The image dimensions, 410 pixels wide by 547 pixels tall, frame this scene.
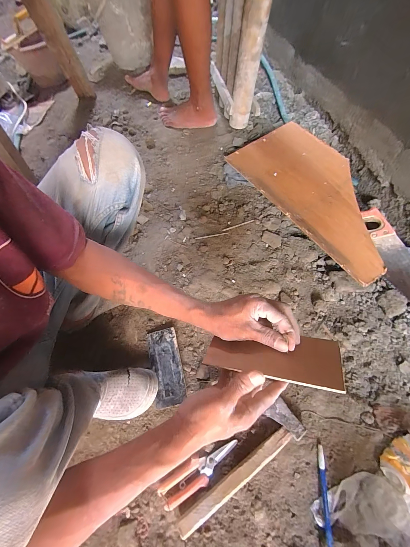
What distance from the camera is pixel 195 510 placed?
413mm

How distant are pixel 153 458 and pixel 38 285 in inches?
9.10

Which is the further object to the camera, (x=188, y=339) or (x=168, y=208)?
(x=168, y=208)

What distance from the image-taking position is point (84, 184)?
34.7cm

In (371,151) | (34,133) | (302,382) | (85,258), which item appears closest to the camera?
(302,382)

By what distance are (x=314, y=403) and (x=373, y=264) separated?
38.9cm

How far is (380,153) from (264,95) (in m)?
0.654

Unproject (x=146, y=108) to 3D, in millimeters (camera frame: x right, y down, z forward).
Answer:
(-283, -793, 1053)

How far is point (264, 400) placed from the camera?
28.3 centimetres

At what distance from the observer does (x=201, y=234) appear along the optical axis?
0.705 meters

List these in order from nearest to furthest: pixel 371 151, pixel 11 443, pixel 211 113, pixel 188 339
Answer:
pixel 11 443, pixel 188 339, pixel 371 151, pixel 211 113

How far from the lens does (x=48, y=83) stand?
119.1 cm

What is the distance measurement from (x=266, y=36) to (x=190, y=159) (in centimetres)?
79.1

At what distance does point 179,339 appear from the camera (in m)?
0.567

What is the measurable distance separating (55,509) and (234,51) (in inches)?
45.79

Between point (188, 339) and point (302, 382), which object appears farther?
point (188, 339)

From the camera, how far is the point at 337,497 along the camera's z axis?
428 mm

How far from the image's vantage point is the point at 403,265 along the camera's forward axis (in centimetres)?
59.4

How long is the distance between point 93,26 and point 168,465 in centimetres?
256.1

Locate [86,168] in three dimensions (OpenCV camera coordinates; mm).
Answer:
(-187, -166, 345)

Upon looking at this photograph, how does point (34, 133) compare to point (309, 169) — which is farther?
point (34, 133)

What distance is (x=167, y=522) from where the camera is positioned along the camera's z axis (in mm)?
430

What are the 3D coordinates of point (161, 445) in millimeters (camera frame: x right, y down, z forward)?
(-50, 199, 253)
